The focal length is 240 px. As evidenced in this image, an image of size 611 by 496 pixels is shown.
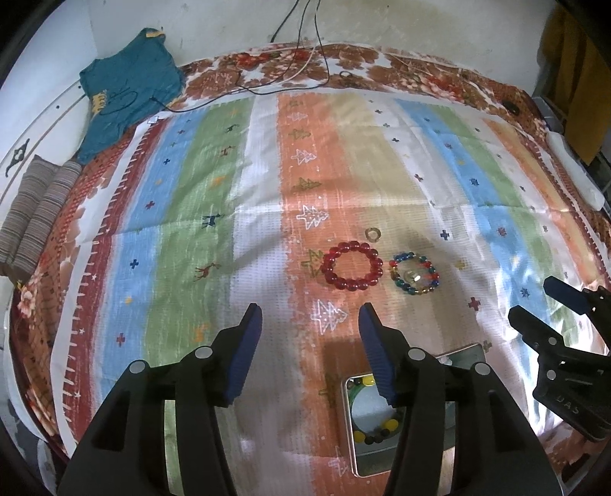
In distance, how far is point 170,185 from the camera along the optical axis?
345 mm

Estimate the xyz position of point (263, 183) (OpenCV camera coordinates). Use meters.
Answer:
(-0.071, -0.103, 0.341)

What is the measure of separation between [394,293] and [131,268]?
1.173 feet

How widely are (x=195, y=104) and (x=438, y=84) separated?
806 mm

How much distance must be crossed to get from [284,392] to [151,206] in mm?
343

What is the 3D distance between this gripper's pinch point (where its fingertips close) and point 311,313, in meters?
0.119

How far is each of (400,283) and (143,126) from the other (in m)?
0.709

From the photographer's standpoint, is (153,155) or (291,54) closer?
(153,155)

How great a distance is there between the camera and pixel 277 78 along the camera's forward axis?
0.549 m

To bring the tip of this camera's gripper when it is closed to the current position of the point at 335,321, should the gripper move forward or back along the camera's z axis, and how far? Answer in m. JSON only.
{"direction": "forward", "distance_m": 0.114}

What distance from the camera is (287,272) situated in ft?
0.884

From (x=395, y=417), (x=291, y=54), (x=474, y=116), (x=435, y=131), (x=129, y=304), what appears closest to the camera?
(x=395, y=417)

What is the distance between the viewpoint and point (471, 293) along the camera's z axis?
0.249 meters

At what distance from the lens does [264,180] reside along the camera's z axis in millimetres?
344

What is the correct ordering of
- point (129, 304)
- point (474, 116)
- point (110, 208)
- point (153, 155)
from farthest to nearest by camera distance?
point (474, 116) > point (153, 155) > point (110, 208) > point (129, 304)

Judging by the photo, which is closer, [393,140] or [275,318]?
[275,318]

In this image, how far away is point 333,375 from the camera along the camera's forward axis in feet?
0.707

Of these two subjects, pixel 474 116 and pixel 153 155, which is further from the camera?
pixel 474 116

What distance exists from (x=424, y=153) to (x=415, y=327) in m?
0.333

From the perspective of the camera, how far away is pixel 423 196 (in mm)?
332

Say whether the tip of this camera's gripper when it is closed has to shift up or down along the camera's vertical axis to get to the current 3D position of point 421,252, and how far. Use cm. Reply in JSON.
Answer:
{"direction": "up", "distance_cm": 3.3}

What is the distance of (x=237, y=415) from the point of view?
178 millimetres

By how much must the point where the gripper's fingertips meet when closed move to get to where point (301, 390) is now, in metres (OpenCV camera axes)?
(-0.008, 0.100, 0.069)

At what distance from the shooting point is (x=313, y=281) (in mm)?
266

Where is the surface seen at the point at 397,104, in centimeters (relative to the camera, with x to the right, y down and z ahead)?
(23.0, -38.7, 49.7)

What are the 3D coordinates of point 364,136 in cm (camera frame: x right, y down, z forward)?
(10.6, -22.4, 40.8)

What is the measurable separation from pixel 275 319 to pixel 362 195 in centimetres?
21.1
